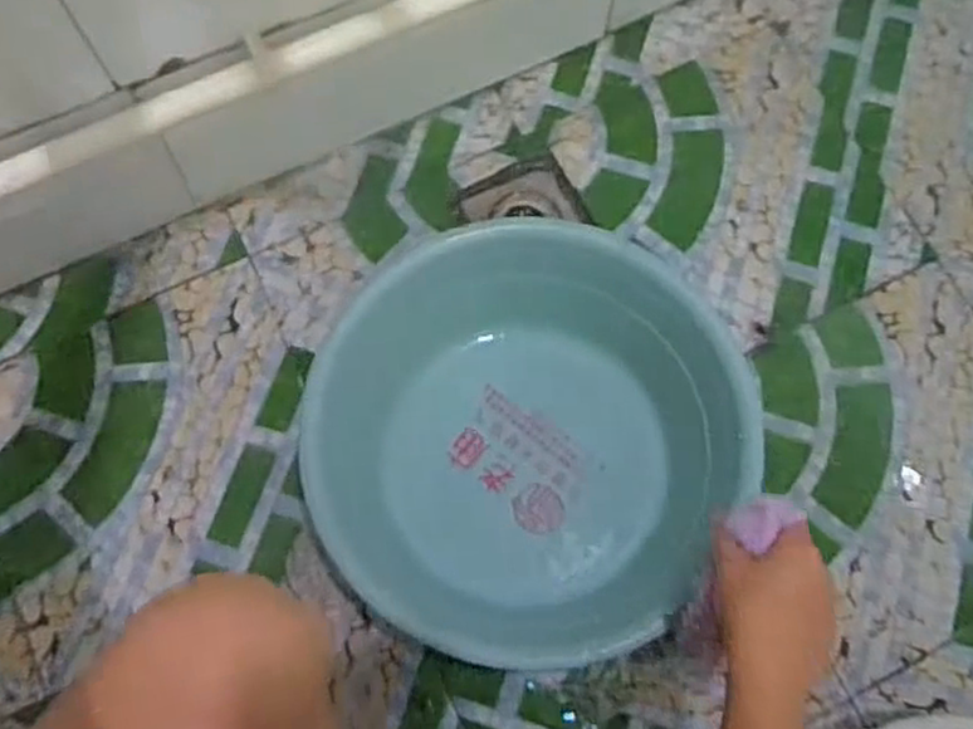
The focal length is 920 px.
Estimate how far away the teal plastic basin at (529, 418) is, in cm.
76.0
